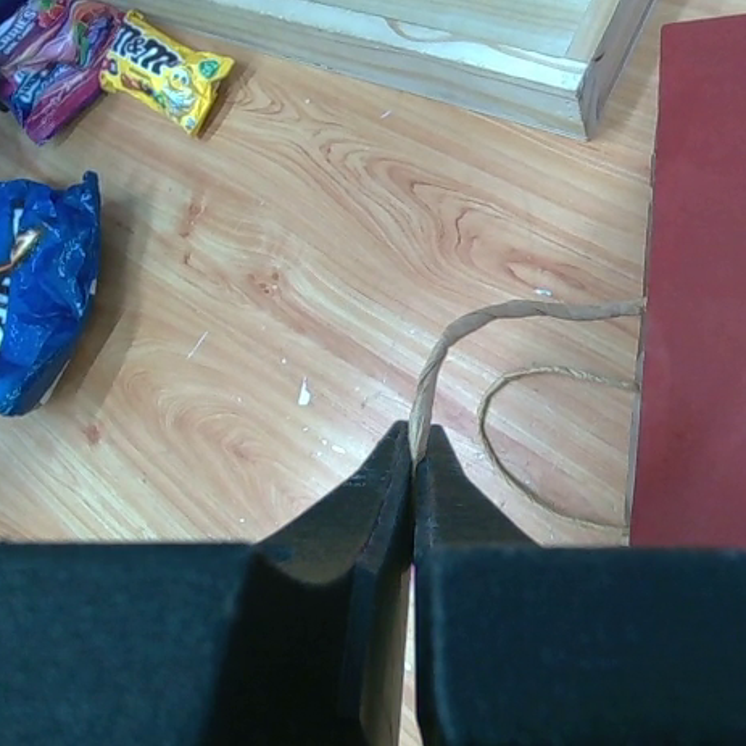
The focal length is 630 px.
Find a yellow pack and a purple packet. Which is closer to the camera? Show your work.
Yellow pack: pixel (176, 78), depth ≈ 45.3 cm
Purple packet: pixel (42, 42), depth ≈ 50.7 cm
Comparison: 45.3 < 50.7
Closer to the camera: yellow pack
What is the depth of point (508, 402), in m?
0.350
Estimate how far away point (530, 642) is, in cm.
3.0
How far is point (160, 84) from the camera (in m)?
0.458
